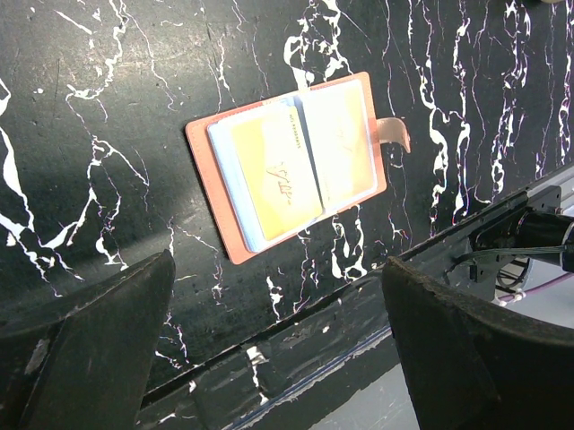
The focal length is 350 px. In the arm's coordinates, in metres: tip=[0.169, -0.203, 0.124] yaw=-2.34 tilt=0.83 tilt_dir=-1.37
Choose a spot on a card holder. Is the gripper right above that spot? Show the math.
Card holder: at (206, 170)
Going straight down, the gripper lands at: (194, 215)
Gap right in the image ≈ 0.008 m
Gap up in the image ≈ 0.031 m
Image right, in the arm's axes = (cos(yaw), sin(yaw)) = (cos(-2.34), sin(-2.34)) = (-0.696, -0.718)
Image up, in the arm's axes = (-sin(yaw), cos(yaw)) = (0.718, -0.696)
Move = gap right × image right + gap up × image up = 0.008 × (-0.696, -0.718) + 0.031 × (0.718, -0.696) = (0.017, -0.027) m
New position = tip + move = (0.169, -0.203) + (0.017, -0.027) = (0.186, -0.230) m
Length of the move = √(0.017² + (-0.027)²) = 0.032 m
Lined up (within 0.02 m)? 0.032 ≥ 0.02, so no
